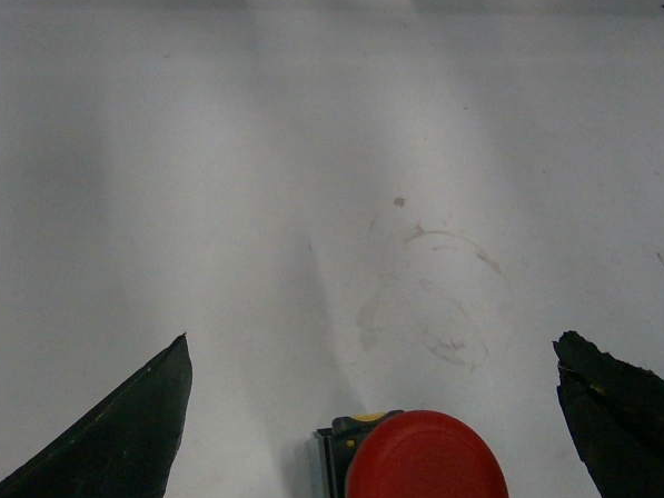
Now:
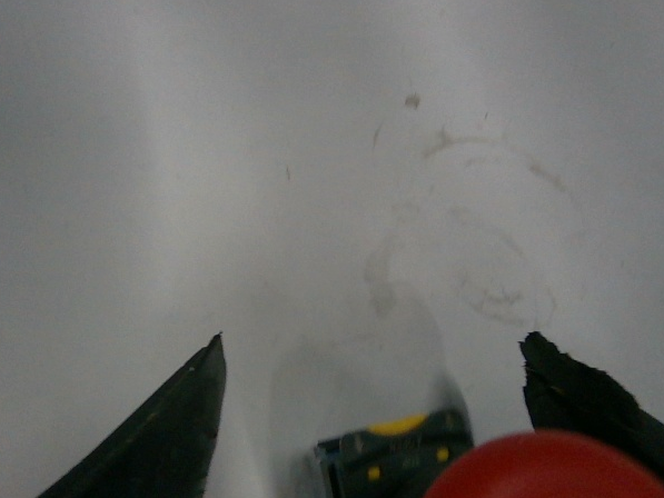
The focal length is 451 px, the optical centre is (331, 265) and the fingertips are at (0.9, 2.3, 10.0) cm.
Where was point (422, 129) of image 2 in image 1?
[404, 222]
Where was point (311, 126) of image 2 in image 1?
[327, 213]
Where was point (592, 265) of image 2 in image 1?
[515, 327]
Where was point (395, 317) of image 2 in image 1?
[376, 352]
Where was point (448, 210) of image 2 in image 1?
[418, 281]
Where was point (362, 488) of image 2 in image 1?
[343, 452]
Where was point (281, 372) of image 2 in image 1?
[293, 384]
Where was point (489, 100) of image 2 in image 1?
[453, 205]
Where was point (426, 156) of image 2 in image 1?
[406, 241]
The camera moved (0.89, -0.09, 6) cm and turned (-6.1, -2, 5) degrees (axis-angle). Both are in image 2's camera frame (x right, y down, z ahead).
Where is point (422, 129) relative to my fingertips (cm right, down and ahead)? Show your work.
In image 1: (404, 222)
Lens distortion: small
Corrected for the turn = (404, 222) rotated by (6.1, 2, -5) degrees = (415, 165)
Parallax in y = 165 − 129 = 36 px
Pixels from centre = 165 − 265 = -100 px
Depth = (focal length × move down − pixels from centre × move ahead) ÷ parallax = (451 × (-0.09) − (-100) × 6) ÷ 36 = (-40.59 − (-600)) ÷ 36 = 559.41 ÷ 36 = 15.5 cm
Right of the camera = (x − centre x) × depth ÷ focal length = (422 − 331) × 15.5 ÷ 451 = 3.1 cm
Down from the camera = (y − centre y) × depth ÷ focal length = (129 − 265) × 15.5 ÷ 451 = -4.7 cm
From the fingertips = (right, down, depth) − fingertips = (3.1, -4.7, 15.5) − (0.9, 2.3, 10.0) = (2.2, -7.0, 5.5) cm
Between the fingers? no
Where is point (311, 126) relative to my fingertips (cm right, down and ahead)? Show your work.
In image 1: (327, 213)
Lens distortion: small
Corrected for the turn = (327, 213) rotated by (6.1, 2, -5) degrees = (336, 163)
Parallax in y = 163 − 126 = 37 px
Pixels from centre = 163 − 265 = -102 px
Depth = (focal length × move down − pixels from centre × move ahead) ÷ parallax = (451 × (-0.09) − (-102) × 6) ÷ 37 = (-40.59 − (-612)) ÷ 37 = 571.41 ÷ 37 = 15.4 cm
Right of the camera = (x − centre x) × depth ÷ focal length = (311 − 331) × 15.4 ÷ 451 = -0.7 cm
Down from the camera = (y − centre y) × depth ÷ focal length = (126 − 265) × 15.4 ÷ 451 = -4.7 cm
From the fingertips = (right, down, depth) − fingertips = (-0.7, -4.7, 15.4) − (0.9, 2.3, 10.0) = (-1.6, -7.0, 5.4) cm
Between the fingers? no
